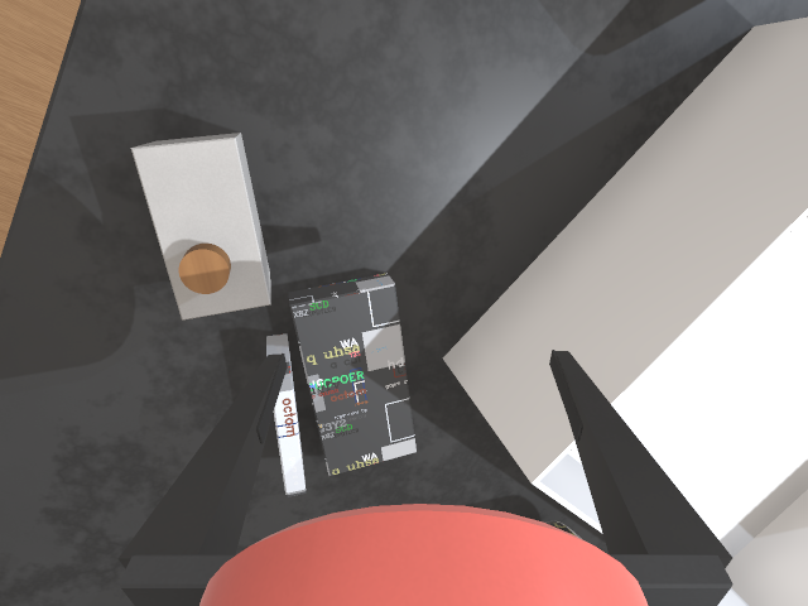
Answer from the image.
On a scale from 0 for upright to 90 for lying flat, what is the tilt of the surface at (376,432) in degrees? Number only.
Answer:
90
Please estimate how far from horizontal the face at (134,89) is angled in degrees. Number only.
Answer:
0
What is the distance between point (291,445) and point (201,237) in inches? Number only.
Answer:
4.1
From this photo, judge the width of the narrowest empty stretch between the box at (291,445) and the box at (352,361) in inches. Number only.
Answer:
0.2
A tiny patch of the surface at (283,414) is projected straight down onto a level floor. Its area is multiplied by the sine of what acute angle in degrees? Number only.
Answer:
90
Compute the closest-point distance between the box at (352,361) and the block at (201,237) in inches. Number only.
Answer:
0.5
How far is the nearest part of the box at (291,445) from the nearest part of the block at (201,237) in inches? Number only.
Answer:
1.2
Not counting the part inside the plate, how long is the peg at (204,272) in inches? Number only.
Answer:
0.3
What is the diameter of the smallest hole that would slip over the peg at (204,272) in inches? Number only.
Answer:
0.6
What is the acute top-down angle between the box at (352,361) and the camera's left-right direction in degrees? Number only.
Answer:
83
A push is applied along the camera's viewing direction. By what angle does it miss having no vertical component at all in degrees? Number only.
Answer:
64
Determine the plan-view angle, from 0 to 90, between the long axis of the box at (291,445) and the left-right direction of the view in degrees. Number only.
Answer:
89
